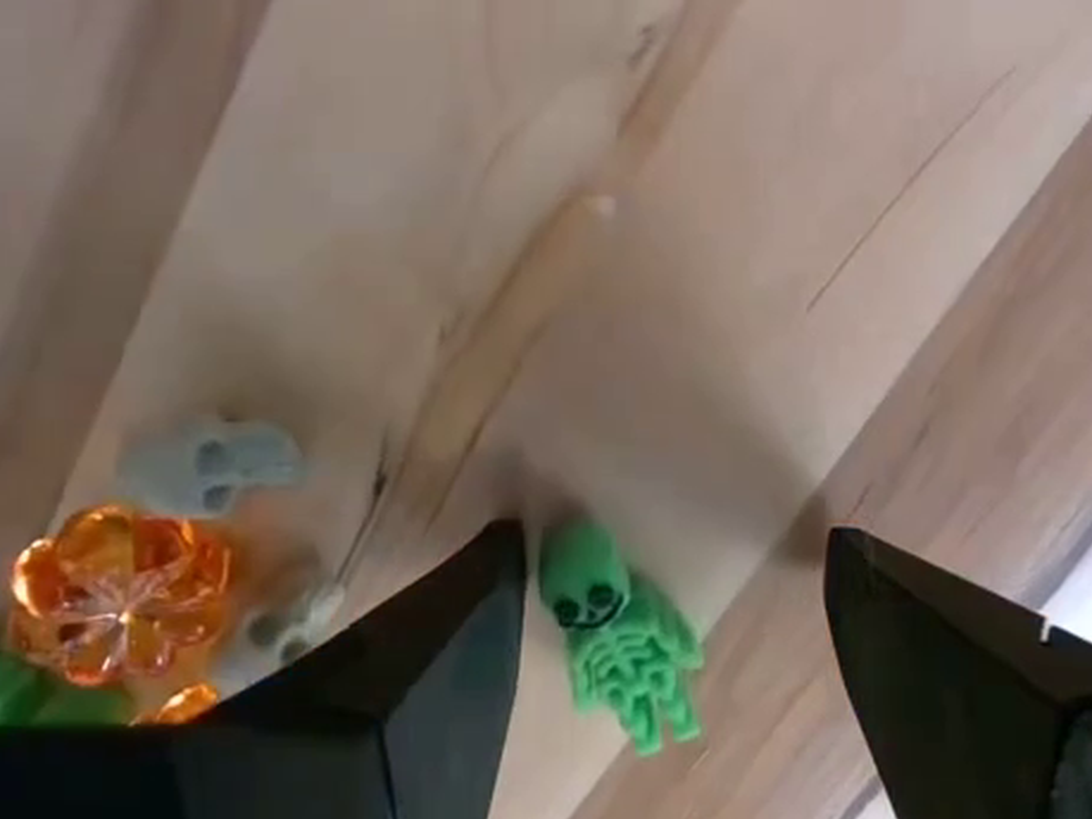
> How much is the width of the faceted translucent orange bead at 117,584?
around 2.4 centimetres
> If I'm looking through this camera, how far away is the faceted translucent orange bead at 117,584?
around 9.2 centimetres
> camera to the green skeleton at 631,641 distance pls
around 10.1 centimetres
